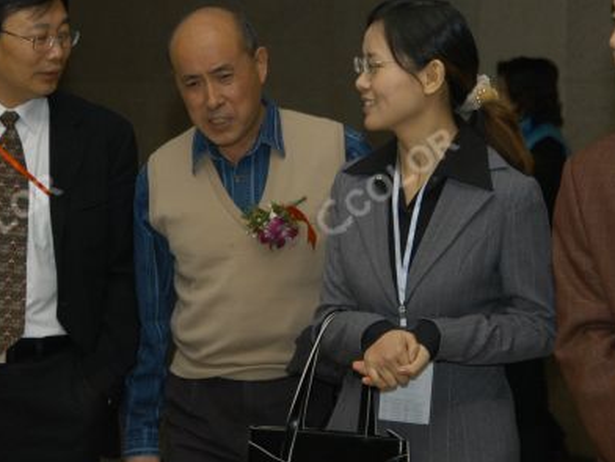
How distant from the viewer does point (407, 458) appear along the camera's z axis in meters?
3.16

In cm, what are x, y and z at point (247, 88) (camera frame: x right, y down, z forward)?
(-15, -36, 390)

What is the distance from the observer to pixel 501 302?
3462 millimetres

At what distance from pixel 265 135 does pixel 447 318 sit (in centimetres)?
84

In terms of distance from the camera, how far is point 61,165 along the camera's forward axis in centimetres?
383

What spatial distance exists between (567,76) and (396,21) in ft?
17.0

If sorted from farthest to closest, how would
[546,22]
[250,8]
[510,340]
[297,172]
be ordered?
[250,8], [546,22], [297,172], [510,340]

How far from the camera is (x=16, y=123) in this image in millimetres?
3872

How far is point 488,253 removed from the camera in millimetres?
3372

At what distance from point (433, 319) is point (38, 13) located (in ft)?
4.31

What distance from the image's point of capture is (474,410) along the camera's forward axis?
3.36 m

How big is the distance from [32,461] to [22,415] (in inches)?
4.5

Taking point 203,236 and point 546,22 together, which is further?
point 546,22

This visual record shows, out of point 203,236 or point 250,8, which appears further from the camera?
point 250,8

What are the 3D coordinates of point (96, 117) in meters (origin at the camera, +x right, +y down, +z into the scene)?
(-0.54, -0.29, 3.94)

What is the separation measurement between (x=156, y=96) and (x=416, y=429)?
7.79 metres

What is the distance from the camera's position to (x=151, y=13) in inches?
425

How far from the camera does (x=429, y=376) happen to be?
3.31m

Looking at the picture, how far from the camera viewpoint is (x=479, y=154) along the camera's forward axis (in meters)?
3.47

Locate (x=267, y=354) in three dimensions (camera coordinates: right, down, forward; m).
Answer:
(-0.10, 0.30, 3.79)

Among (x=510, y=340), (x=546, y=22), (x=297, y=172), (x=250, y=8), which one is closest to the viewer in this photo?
(x=510, y=340)

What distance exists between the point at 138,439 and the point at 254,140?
2.71ft
